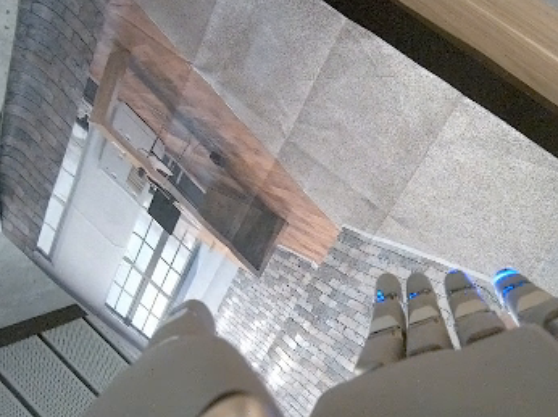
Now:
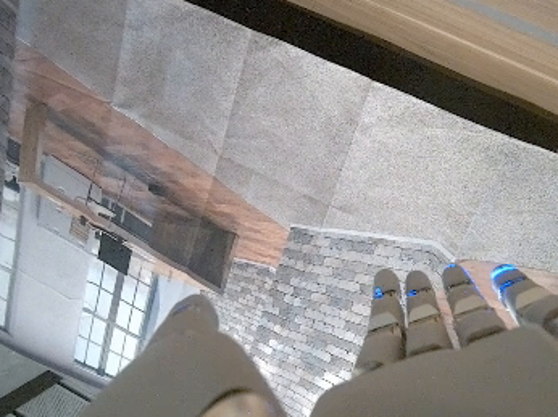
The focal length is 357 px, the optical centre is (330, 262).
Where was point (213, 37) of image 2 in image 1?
[306, 18]
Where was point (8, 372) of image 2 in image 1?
[41, 297]
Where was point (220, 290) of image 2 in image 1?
[257, 273]
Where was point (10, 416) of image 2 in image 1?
[35, 337]
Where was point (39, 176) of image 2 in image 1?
[109, 120]
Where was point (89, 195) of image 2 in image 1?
[152, 149]
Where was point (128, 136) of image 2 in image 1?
[201, 99]
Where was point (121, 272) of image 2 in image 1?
[166, 231]
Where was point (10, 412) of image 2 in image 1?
[35, 334]
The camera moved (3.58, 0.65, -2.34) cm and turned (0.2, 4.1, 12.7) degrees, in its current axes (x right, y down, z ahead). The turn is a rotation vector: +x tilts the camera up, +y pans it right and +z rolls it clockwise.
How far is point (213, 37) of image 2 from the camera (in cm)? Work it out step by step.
In image 1: (306, 18)
Lens distortion: small, but non-square pixels can throw off triangulation
Depth ≈ 59.5 cm
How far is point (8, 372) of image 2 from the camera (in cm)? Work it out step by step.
In image 1: (41, 297)
Lens distortion: small, but non-square pixels can throw off triangulation
Depth ≈ 142.0 cm
